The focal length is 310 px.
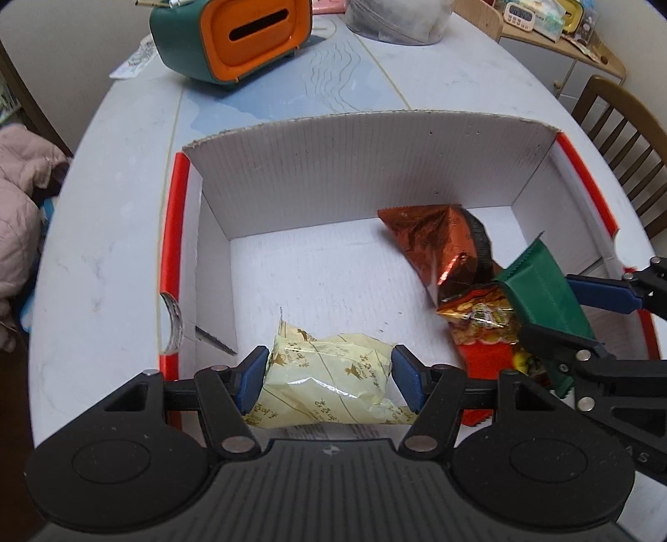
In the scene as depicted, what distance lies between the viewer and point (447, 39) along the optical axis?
0.43m

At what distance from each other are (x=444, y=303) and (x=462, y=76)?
1.288 ft

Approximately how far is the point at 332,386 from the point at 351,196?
153mm

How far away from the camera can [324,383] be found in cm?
12.4

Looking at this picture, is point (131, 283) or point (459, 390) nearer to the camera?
point (459, 390)

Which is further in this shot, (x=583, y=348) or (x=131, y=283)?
(x=131, y=283)

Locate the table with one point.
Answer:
(104, 250)

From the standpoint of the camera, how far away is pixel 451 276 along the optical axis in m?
0.18

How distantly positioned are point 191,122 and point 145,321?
0.25 metres

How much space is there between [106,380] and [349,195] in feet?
0.84

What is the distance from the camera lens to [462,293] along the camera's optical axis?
0.18 metres

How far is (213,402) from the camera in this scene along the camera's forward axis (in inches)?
3.00

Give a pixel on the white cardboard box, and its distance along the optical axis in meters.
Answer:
(354, 167), 0.205 meters

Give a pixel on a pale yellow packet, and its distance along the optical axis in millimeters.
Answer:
[329,375], 126 millimeters

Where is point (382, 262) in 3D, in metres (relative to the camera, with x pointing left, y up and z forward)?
(-0.041, 0.013, 0.246)

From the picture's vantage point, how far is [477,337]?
181 millimetres

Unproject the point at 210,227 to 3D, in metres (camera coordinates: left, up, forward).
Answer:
(0.084, 0.036, 0.207)

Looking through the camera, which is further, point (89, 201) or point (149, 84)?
point (149, 84)

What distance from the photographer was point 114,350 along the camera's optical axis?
0.714 ft

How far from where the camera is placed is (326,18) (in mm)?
460
